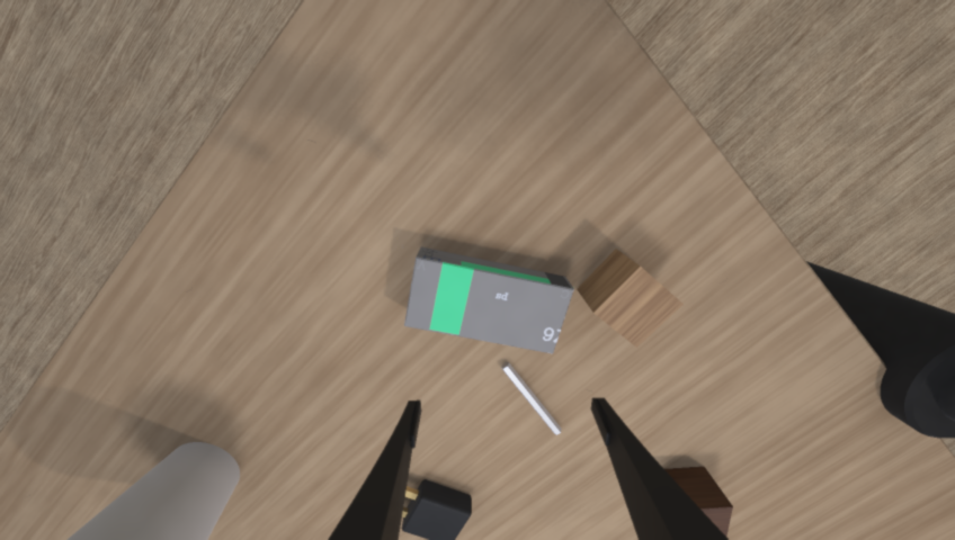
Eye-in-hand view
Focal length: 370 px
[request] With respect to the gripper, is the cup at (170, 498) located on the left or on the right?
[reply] Pretty sure it's left.
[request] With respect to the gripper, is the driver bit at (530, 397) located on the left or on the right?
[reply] Pretty sure it's right.
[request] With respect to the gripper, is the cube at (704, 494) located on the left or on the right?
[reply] Pretty sure it's right.
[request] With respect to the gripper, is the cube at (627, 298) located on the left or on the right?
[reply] Pretty sure it's right.
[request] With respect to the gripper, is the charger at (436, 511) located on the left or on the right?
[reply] Pretty sure it's left.
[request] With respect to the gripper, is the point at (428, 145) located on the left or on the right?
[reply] Pretty sure it's left.
